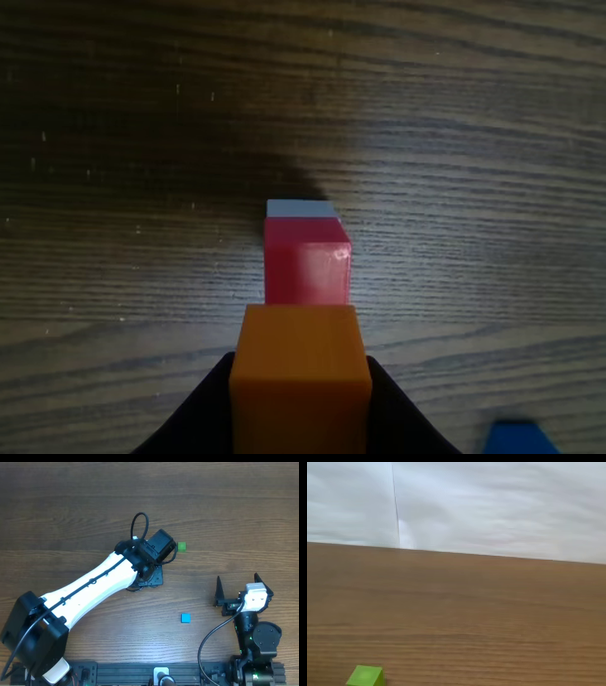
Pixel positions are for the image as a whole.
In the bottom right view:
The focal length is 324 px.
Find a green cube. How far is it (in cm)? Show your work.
Location: (366, 684)
Edges: (347, 685), (385, 685)
Size in the image = 385 − 347 = 38 px
Actual size ≈ 3.5 cm
Depth = focal length × actual size ÷ size in the image = 324 × 3.5 ÷ 38 = 29.8 cm
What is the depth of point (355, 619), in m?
0.438
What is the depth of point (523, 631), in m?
0.431
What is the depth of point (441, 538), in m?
0.633
